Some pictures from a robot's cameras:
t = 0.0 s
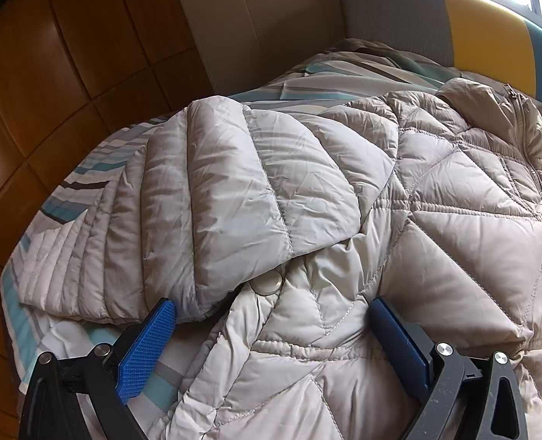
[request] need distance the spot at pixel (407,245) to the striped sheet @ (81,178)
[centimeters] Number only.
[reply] 56.5
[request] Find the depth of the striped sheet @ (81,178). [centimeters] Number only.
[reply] 38.6
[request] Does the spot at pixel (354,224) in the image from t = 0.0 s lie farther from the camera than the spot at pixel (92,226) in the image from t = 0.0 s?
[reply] No
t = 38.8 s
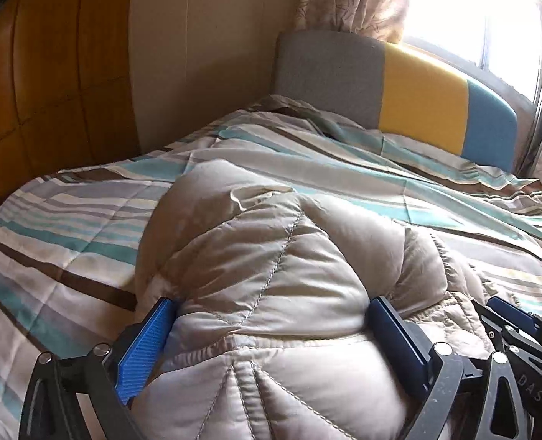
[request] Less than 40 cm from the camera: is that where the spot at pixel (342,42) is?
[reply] No
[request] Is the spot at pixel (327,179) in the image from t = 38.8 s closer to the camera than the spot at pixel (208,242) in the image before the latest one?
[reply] No
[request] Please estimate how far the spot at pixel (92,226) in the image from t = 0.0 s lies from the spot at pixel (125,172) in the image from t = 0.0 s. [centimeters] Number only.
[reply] 6.1
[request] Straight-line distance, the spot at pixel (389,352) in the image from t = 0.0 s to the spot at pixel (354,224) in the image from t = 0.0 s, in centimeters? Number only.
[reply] 6.3
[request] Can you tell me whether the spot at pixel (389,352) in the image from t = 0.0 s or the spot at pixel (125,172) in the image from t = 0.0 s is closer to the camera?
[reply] spot at pixel (389,352) in the image from t = 0.0 s
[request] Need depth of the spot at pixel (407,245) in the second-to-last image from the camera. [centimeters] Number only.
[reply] 10.2
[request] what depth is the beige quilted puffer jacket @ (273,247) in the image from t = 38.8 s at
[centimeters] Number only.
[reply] 11.2
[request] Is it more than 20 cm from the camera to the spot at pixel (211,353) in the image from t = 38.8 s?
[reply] No
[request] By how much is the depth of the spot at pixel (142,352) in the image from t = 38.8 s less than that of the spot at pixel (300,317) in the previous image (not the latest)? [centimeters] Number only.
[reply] 2.1
